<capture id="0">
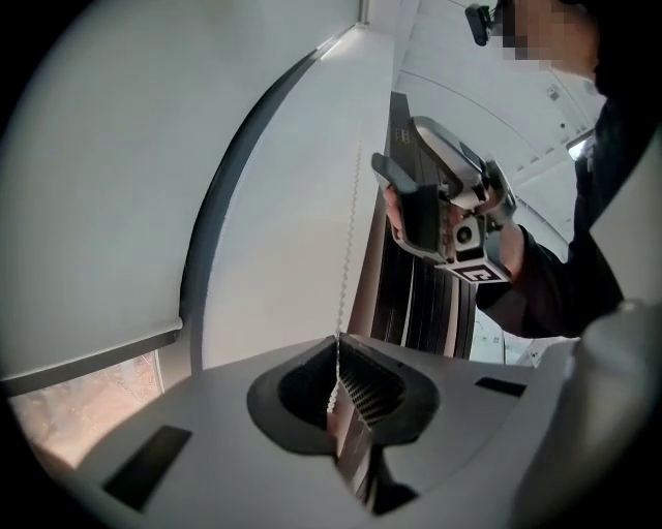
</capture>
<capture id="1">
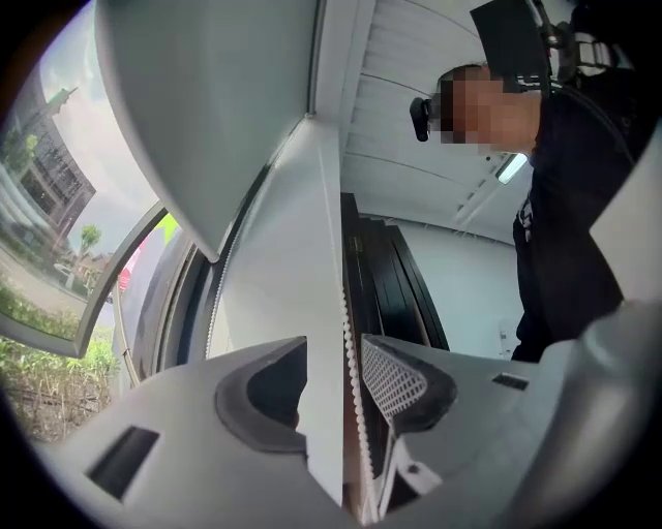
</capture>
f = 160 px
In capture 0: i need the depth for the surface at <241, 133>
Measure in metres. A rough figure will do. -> 0.21
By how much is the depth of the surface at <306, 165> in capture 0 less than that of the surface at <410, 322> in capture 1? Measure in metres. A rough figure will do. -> 0.21
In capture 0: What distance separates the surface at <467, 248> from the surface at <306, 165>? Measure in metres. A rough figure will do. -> 0.27
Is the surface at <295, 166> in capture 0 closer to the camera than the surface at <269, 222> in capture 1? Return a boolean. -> true
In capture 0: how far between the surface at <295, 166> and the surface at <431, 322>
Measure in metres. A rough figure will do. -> 0.49
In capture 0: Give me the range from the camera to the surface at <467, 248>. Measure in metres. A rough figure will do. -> 0.13
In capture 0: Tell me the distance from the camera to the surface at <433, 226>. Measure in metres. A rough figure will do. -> 0.16
